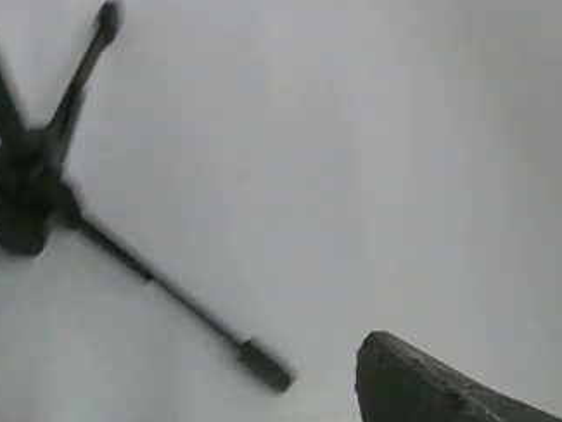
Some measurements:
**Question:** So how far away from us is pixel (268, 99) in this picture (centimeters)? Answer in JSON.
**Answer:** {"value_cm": 34.9}

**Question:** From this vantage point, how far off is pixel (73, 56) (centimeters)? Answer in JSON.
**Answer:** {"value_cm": 36.5}

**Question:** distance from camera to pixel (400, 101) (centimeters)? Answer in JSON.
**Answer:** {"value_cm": 34.9}

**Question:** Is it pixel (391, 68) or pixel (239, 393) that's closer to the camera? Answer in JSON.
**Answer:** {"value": "pixel (239, 393)"}

